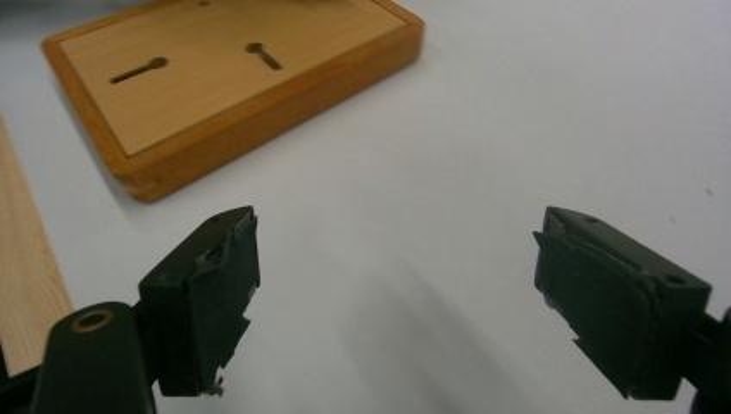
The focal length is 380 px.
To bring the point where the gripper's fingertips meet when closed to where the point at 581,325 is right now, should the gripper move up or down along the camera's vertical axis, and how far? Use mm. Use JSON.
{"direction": "down", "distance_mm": 18}

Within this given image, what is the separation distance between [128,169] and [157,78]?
55mm

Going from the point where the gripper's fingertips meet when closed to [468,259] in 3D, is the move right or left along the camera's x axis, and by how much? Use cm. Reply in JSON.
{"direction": "right", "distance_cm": 3.2}

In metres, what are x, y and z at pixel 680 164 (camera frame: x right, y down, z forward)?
(0.151, -0.020, 0.179)

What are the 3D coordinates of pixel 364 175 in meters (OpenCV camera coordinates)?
(0.000, -0.015, 0.173)

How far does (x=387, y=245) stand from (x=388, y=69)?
10.6 cm

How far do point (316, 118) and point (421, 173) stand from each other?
0.063m

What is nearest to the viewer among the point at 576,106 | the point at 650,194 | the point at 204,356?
the point at 204,356

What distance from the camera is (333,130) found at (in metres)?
0.189

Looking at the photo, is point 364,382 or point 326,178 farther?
point 326,178

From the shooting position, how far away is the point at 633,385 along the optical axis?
0.219 feet

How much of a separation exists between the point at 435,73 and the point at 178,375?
0.647ft

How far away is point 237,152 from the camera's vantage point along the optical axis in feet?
0.574

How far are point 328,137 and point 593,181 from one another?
0.416 ft

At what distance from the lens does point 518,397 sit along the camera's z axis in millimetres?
123

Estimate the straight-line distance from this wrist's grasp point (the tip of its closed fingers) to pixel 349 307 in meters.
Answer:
0.044

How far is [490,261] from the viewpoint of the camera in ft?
0.492

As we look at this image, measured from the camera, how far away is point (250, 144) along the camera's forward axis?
178 mm

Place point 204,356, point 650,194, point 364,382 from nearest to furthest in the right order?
1. point 204,356
2. point 364,382
3. point 650,194

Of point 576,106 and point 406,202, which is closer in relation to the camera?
point 406,202

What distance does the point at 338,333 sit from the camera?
13.4cm

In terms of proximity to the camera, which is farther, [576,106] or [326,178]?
[576,106]

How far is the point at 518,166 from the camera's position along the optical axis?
6.96 inches

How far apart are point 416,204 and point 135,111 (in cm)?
13.1

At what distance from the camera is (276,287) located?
143 mm

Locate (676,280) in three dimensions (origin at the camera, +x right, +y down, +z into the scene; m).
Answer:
(0.053, 0.013, 0.063)

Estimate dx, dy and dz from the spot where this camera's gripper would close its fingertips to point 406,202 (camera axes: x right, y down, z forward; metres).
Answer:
(0.009, -0.008, 0.053)
